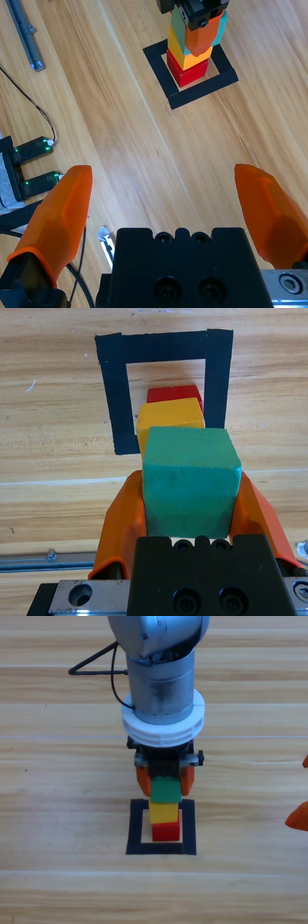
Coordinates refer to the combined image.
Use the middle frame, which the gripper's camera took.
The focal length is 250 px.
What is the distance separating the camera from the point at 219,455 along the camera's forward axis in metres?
0.109

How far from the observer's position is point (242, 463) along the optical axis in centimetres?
24.7

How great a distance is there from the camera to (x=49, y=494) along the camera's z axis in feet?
0.899

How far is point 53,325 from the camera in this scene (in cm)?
18.6

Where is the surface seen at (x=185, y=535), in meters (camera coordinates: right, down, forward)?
(0.015, 0.035, 0.121)

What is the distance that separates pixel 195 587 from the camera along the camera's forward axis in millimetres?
64

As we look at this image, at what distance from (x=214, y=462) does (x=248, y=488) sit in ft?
0.072

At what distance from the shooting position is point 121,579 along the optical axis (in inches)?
3.34

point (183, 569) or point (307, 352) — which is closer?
point (183, 569)

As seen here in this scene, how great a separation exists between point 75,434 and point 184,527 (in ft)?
0.506

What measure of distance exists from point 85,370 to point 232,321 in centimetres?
11.7

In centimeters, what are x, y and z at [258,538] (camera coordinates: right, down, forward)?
(3.3, 2.4, 7.8)

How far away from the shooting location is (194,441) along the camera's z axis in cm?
12.0

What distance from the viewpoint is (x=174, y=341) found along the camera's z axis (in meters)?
0.189

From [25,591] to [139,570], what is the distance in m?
0.389

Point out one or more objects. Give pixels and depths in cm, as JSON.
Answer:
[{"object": "green cube", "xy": [190, 482], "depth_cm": 10.7}, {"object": "yellow cube", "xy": [170, 418], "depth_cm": 14.6}, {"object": "red cube", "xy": [174, 394], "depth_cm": 19.2}]

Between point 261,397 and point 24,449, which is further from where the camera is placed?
point 24,449

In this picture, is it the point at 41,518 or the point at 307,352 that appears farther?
the point at 41,518
